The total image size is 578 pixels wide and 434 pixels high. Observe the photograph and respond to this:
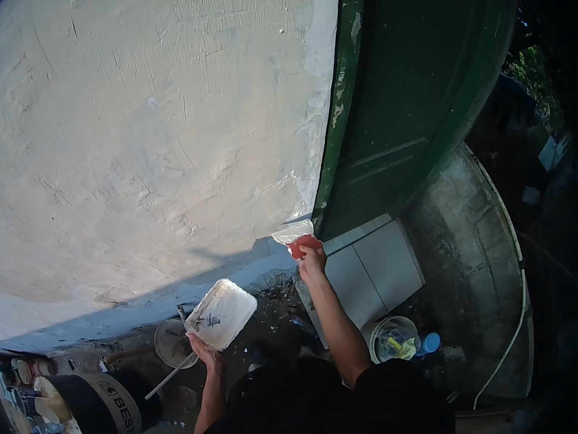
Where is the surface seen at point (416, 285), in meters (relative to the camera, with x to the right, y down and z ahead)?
(1.014, 0.524, 1.470)

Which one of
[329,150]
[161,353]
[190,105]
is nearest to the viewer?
[190,105]

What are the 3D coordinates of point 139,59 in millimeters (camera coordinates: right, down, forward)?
(-152, -171, 149)

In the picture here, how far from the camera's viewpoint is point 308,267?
0.527m

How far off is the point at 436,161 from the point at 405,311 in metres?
1.090

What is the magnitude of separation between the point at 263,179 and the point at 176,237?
24.1 cm

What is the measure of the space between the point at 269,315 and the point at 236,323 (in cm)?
100.8

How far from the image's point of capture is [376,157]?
2.837 feet

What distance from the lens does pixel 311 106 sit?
341 millimetres

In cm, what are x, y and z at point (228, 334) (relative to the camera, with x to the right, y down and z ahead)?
(-14.6, 29.7, 48.5)

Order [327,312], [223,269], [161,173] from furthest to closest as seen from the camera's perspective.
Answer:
[223,269]
[327,312]
[161,173]

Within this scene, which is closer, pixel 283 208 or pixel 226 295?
pixel 226 295

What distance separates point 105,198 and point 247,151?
0.259m

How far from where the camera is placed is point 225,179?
1.283ft

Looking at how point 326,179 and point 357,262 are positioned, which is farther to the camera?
point 357,262

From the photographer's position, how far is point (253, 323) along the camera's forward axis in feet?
4.618

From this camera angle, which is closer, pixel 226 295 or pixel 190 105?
pixel 190 105

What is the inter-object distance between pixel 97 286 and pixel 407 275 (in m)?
1.853

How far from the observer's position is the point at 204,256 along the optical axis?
2.053 ft

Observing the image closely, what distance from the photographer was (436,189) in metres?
1.215

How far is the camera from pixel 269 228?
664 millimetres

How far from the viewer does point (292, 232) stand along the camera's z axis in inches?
25.06

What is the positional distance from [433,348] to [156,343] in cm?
182.5
